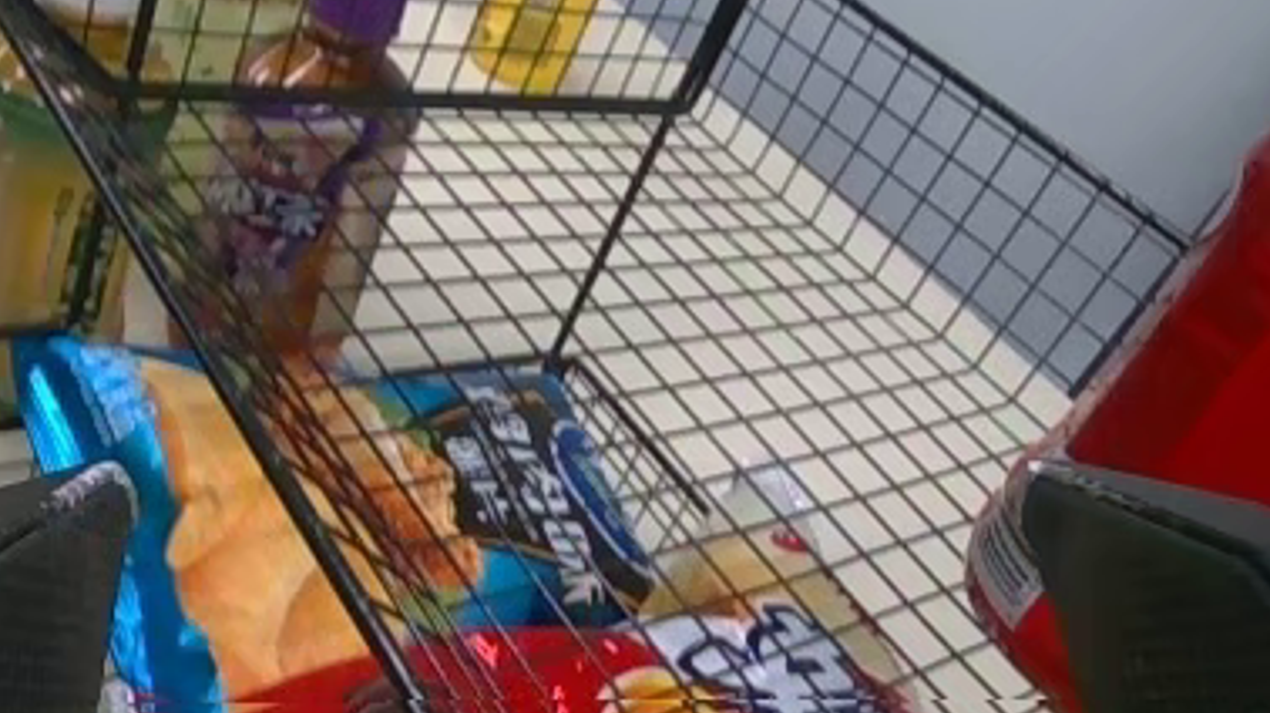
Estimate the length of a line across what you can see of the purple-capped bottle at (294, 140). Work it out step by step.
Physical span ~ 5.1 cm
Edges: (227, 121), (398, 171)
Apparent span = sqrt((398 - 227)**2 + (171 - 121)**2) = 178 px
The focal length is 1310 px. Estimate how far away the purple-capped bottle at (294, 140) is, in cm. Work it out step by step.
Depth = focal length * physical span / apparent span = 1310 * 5.1 / 178 = 37.5 cm
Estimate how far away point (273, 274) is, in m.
0.389
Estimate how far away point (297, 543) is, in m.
0.281
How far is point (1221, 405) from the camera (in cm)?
19.5
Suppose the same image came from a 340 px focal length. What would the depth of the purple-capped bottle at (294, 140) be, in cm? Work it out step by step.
Depth = focal length * physical span / apparent span = 340 * 5.1 / 178 = 9.7 cm
